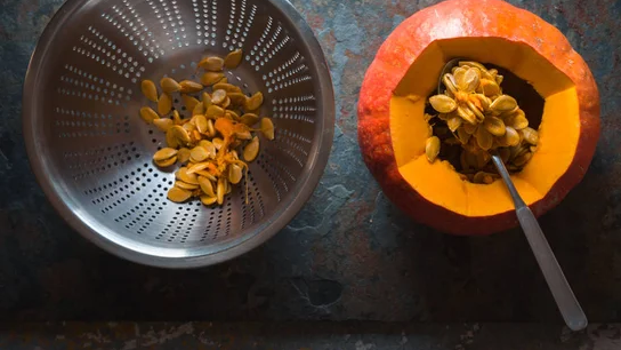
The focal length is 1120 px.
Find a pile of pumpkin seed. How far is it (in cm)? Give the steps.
Location: (207, 130)
Opposite edges: (204, 58), (209, 205)
Size in the image = sqrt((209 - 204)^2 + (205 - 58)^2) = 147 px
Actual size: about 11.6 cm
Depth = focal length * actual size / size in the image = 1120 * 11.6 / 147 = 88.4 cm
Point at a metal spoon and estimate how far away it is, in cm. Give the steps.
Location: (537, 244)
Opposite edges: (448, 63), (582, 328)
Size in the image = sqrt((582 - 448)^2 + (328 - 63)^2) = 297 px
Actual size: about 21.6 cm
Depth = focal length * actual size / size in the image = 1120 * 21.6 / 297 = 81.5 cm
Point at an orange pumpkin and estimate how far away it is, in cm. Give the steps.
Location: (420, 78)
Opposite edges: (359, 140), (594, 82)
Size in the image = sqrt((594 - 359)^2 + (140 - 82)^2) = 242 px
Actual size: about 17.1 cm
Depth = focal length * actual size / size in the image = 1120 * 17.1 / 242 = 79.1 cm
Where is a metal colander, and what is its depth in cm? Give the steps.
Location: (123, 145)
Opposite edges: (59, 212), (288, 1)
Size in the image = sqrt((288 - 59)^2 + (212 - 1)^2) = 311 px
Actual size: about 23.7 cm
Depth = focal length * actual size / size in the image = 1120 * 23.7 / 311 = 85.4 cm
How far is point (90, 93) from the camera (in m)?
0.869
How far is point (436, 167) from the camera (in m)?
0.789
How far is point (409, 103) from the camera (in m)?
0.794
